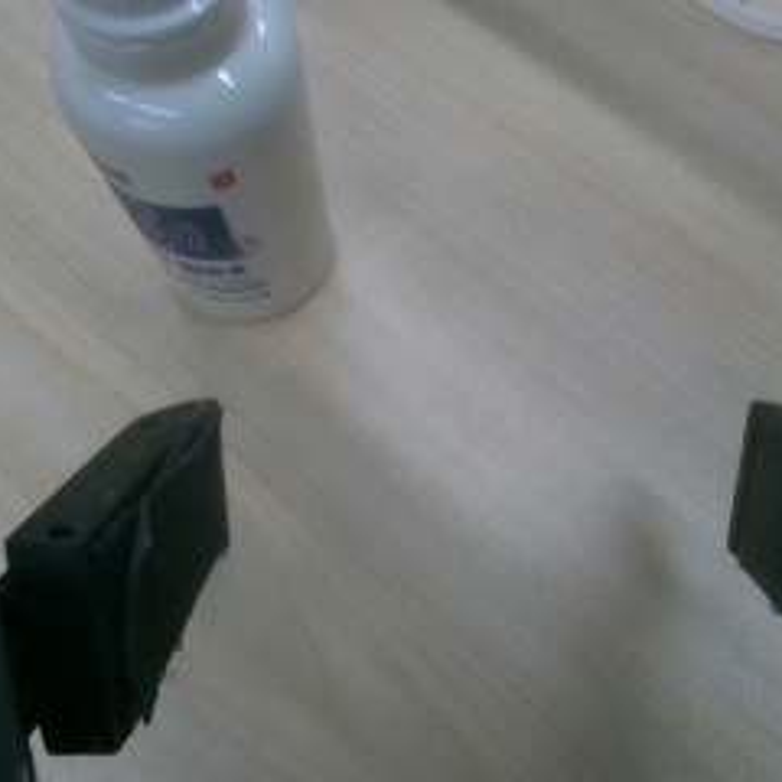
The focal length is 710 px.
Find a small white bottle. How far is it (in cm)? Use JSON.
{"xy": [177, 73], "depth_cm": 7.8}
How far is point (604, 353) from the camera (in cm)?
12.8
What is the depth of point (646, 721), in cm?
10.9
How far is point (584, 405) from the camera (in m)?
0.125
